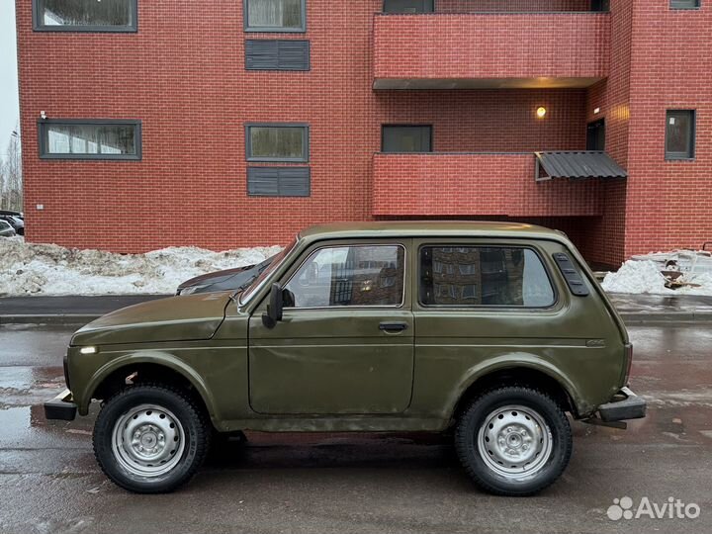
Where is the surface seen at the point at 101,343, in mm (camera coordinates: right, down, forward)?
(-1683, 507, 4336)

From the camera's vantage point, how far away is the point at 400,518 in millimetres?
4008

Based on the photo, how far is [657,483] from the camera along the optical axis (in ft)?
14.9

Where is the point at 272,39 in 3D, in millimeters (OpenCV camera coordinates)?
(-2146, -5854, 16844)

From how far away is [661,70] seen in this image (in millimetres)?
14688

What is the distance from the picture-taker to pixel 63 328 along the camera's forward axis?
1074cm

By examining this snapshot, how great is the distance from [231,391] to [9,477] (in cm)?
182

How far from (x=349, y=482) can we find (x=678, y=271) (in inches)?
472

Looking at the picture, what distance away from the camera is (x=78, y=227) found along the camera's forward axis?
56.1ft

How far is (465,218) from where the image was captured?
18.2m

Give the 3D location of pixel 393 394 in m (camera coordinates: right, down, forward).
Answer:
(0.24, 0.84, 4.31)

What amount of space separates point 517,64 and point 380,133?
12.5 feet

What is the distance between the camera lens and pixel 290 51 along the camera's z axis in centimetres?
1689

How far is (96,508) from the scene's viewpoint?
13.6ft

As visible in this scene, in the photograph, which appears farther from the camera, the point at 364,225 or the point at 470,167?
the point at 470,167

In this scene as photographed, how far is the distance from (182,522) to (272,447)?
1.43 metres

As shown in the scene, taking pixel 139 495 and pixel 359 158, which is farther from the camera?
pixel 359 158

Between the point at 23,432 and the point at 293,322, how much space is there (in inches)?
118

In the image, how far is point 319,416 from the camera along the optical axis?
14.3 feet

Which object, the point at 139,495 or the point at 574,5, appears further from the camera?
the point at 574,5

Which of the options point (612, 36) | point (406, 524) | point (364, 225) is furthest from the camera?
point (612, 36)

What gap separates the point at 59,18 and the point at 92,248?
19.5ft

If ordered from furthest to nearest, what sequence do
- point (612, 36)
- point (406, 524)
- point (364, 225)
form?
point (612, 36) → point (364, 225) → point (406, 524)
